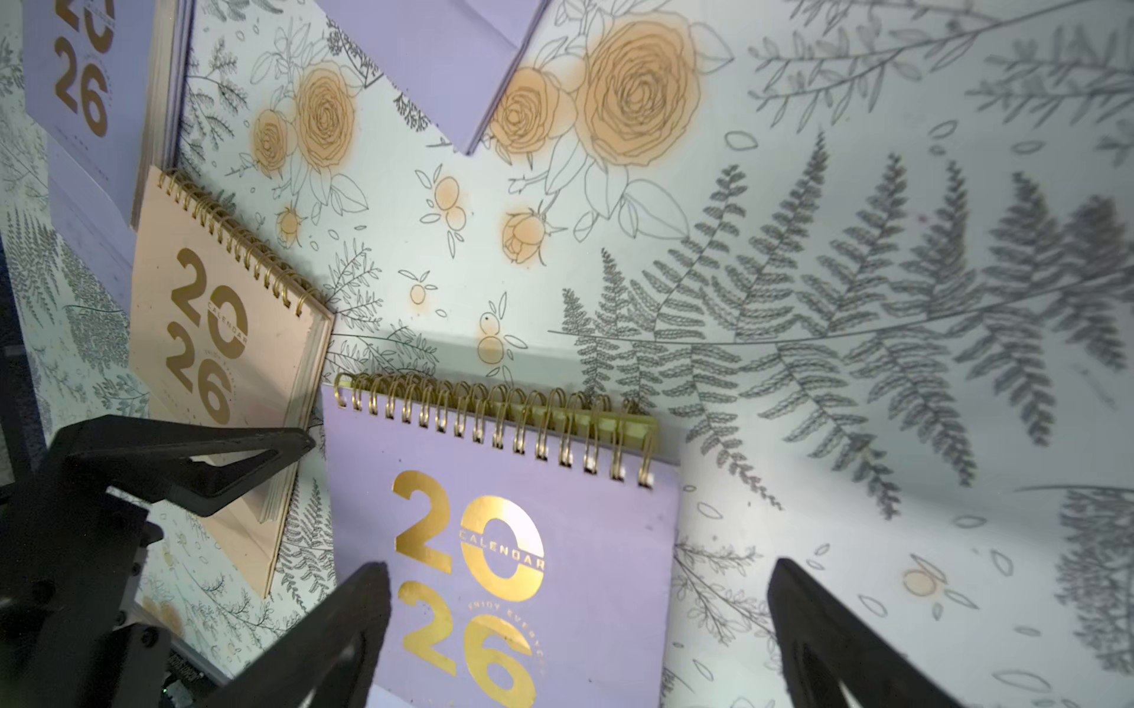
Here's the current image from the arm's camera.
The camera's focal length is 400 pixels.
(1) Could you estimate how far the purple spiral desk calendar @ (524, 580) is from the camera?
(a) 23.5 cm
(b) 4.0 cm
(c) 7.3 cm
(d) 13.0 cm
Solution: d
